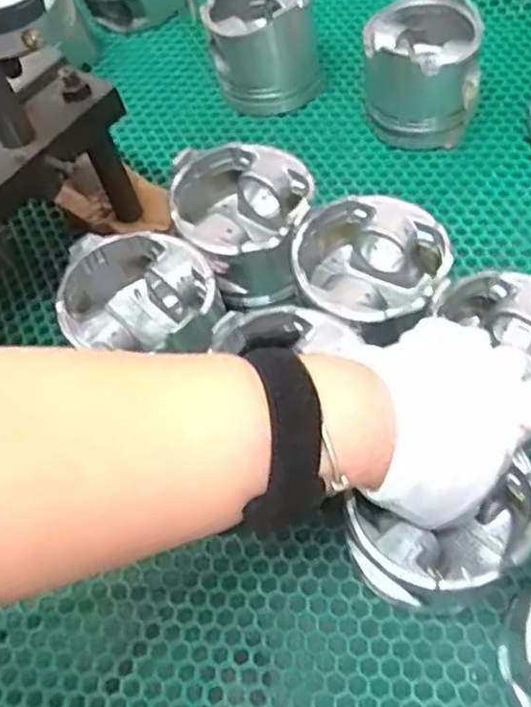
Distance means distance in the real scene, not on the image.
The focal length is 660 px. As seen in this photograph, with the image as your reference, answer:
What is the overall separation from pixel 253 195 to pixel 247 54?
0.16 meters

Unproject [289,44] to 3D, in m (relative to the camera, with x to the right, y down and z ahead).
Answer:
(0.022, -0.270, 0.595)

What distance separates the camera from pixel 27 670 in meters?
0.39

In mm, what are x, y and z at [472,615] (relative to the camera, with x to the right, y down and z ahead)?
(121, 153, 372)

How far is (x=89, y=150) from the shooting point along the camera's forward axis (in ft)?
1.55

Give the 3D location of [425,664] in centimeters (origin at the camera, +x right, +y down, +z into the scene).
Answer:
(9.1, 17.6, 36.3)

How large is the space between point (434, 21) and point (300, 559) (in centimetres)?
45.3

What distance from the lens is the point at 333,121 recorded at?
2.006 feet

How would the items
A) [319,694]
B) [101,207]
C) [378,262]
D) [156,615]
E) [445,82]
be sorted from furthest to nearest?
[101,207] > [445,82] > [378,262] > [156,615] > [319,694]

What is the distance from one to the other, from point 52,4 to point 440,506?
1.853 feet

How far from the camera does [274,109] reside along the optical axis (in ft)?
2.03

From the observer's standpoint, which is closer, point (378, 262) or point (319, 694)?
point (319, 694)

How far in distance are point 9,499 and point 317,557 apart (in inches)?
9.38

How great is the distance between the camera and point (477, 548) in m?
0.37

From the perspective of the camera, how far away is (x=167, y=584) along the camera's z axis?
0.41m

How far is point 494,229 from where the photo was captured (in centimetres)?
52.2

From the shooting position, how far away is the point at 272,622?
0.39 m

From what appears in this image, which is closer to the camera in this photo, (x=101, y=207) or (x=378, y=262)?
(x=378, y=262)

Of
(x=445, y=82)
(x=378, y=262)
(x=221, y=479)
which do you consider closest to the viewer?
(x=221, y=479)

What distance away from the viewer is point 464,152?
57.1 cm

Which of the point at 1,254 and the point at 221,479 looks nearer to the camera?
the point at 221,479

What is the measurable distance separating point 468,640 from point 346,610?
72 millimetres

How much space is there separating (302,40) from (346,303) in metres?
0.32
